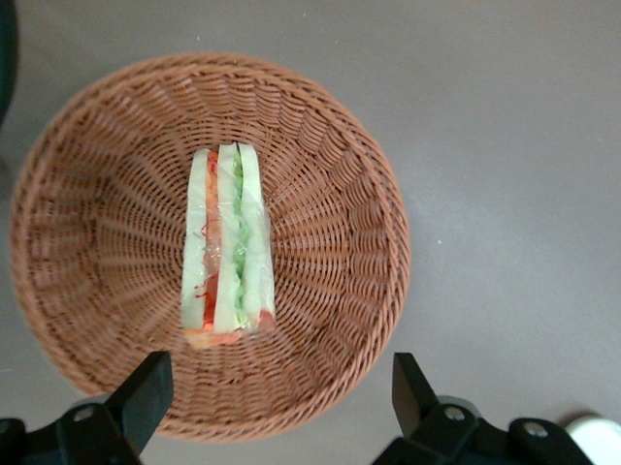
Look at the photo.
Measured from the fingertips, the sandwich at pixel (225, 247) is 90 mm away.
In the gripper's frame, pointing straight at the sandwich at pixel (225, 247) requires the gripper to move up.
